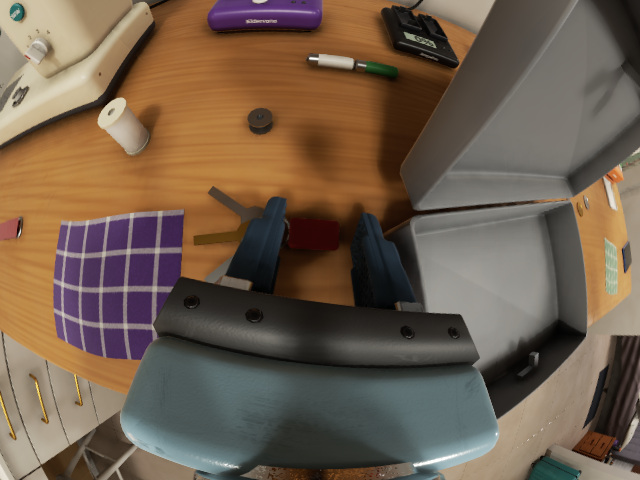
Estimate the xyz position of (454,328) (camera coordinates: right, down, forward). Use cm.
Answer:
(4.4, 2.9, 6.7)

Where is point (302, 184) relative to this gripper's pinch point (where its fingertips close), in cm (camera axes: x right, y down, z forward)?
(-1.4, -3.3, 3.0)

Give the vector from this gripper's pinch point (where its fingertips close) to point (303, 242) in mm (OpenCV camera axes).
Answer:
(-12, 12, 14)

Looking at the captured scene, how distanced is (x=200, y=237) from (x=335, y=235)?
0.324 feet

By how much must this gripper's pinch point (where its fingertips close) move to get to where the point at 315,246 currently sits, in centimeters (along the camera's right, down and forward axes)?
(-0.3, 1.5, 1.5)

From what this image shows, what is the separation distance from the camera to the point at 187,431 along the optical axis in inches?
1.21

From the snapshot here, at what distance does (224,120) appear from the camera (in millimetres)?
185

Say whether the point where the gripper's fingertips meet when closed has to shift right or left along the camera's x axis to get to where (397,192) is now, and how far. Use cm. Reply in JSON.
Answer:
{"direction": "right", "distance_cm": 6.4}

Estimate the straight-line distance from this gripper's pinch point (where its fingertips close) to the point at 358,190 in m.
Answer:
0.055

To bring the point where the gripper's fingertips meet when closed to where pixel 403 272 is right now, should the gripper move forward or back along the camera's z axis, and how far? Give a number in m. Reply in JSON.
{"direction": "back", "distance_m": 0.049}

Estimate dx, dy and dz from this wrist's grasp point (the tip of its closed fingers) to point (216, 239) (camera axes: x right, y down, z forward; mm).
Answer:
(-75, 10, 11)

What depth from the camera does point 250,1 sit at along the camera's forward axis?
0.176 meters

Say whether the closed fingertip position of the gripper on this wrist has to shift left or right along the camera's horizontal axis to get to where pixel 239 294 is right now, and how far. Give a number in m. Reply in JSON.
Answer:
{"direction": "left", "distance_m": 0.023}

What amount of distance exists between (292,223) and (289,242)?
14 millimetres

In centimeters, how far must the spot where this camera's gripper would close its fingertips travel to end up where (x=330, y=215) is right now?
3.0

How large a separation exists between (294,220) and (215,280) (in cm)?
7.0

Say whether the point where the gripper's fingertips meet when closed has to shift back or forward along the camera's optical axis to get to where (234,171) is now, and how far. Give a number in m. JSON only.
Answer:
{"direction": "forward", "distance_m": 0.024}

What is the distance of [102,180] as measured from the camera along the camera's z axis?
0.159 m

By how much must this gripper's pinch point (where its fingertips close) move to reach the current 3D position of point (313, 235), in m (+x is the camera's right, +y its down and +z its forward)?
(-0.005, 0.007, 0.016)

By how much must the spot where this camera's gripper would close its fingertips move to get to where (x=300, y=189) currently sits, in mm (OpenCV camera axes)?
(-15, -28, 29)
